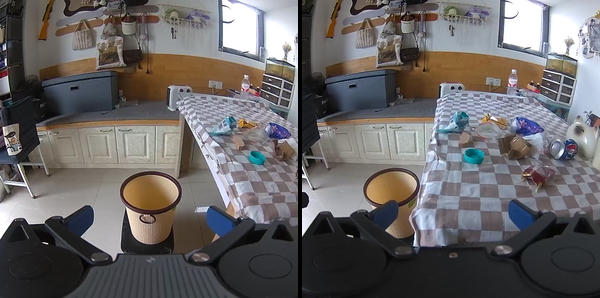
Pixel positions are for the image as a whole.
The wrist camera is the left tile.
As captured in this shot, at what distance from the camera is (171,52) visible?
5.346 ft

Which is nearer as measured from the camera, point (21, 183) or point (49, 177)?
point (21, 183)

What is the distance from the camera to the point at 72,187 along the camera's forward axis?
1405mm

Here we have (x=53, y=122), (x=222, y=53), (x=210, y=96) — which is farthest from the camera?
(x=222, y=53)

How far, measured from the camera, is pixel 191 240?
3.130ft

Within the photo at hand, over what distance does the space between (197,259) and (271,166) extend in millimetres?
461

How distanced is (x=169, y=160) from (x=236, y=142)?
3.640 ft

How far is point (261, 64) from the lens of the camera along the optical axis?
1.620 meters

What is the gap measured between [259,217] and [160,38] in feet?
6.082

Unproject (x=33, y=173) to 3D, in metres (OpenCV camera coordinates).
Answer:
(-1.288, 0.234, 1.584)

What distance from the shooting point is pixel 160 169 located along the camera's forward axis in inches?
63.68

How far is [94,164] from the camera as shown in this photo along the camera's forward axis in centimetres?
163.7

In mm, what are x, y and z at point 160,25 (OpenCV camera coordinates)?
(110, -1334, 1481)

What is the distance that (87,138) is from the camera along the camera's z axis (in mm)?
1496

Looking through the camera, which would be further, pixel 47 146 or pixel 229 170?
pixel 47 146

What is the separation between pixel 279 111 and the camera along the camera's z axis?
132.9 cm

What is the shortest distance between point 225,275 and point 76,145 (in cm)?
165.3
